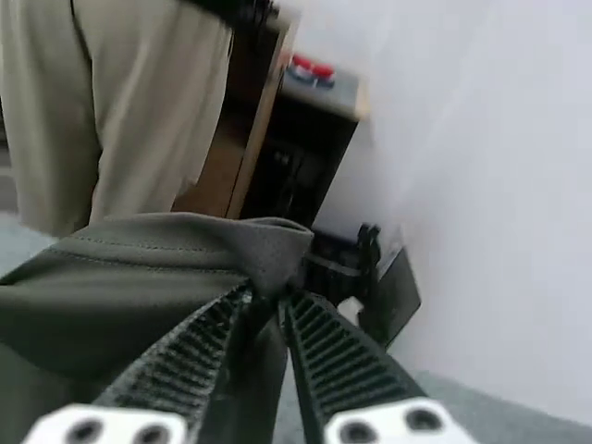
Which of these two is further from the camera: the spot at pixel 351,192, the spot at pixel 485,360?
That would be the spot at pixel 351,192.
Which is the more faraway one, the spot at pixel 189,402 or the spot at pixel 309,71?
The more distant is the spot at pixel 309,71.
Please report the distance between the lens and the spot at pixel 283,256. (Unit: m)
0.135 m from the camera.
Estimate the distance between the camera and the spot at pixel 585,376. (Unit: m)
Depth: 0.542 m.
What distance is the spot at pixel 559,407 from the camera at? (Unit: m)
About 0.566 m from the camera.
